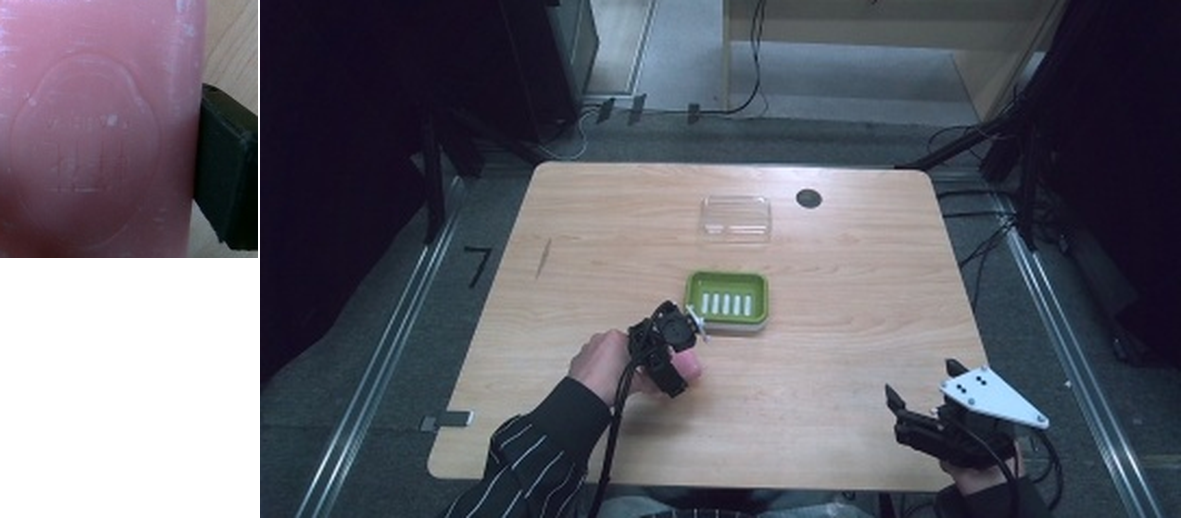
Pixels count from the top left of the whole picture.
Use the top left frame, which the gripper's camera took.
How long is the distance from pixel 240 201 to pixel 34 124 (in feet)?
0.135

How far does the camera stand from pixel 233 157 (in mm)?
76

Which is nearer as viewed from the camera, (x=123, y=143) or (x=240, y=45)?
(x=123, y=143)

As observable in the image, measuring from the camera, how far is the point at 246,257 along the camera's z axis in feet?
0.493

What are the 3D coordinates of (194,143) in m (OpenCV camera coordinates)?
(0.013, 0.003, 0.085)

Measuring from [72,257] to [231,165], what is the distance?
0.038 m

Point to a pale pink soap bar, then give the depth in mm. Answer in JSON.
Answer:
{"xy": [82, 151], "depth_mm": 76}

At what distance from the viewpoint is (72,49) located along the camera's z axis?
0.232 feet

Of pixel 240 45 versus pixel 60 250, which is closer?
pixel 60 250

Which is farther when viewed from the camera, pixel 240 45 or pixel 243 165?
pixel 240 45

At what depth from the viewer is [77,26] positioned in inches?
2.76

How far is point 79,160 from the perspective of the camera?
0.076m

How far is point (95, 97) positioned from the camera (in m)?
0.073

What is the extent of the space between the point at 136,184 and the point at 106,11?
3.6cm

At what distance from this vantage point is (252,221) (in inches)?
3.09

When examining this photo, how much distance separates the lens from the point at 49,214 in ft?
0.257

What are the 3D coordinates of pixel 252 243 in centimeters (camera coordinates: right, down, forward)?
(2.3, 2.2, 8.1)

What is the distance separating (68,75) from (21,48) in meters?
0.011
